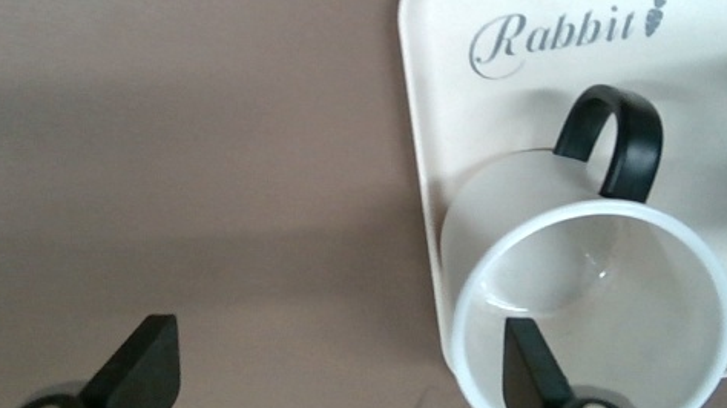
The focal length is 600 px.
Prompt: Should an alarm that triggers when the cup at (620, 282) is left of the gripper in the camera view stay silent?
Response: yes

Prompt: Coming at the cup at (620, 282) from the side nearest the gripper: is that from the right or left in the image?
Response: left

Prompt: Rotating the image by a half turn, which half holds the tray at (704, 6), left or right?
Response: left

